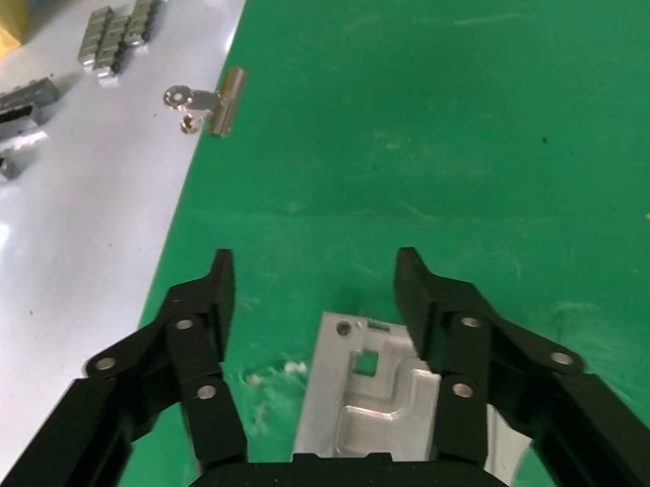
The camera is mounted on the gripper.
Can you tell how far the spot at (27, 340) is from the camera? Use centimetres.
approximately 42.2 cm
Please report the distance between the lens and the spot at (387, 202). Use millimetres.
approximately 296 mm
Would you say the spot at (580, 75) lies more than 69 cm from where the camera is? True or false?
false
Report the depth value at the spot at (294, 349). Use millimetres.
approximately 255 mm
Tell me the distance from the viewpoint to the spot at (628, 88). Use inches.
approximately 12.4 in
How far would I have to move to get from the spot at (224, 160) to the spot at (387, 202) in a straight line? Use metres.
approximately 0.129 m
